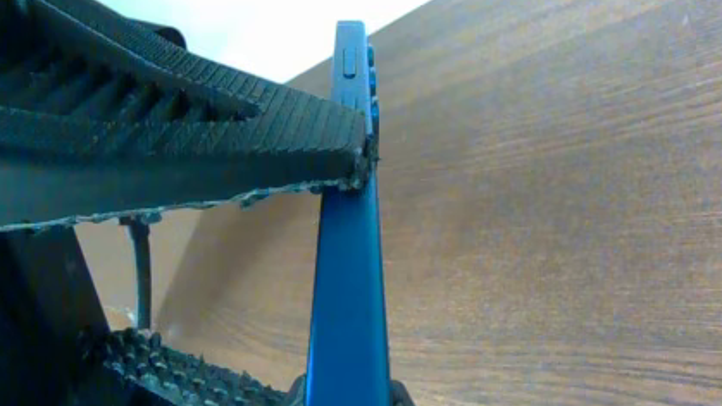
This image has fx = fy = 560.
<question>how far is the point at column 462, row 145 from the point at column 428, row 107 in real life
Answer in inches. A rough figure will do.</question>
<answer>3 inches</answer>
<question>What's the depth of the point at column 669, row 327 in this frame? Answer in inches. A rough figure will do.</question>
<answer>11 inches</answer>
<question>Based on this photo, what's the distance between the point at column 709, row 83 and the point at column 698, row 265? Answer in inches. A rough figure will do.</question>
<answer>4 inches</answer>
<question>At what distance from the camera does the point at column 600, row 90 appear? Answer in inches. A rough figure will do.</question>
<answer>15 inches</answer>
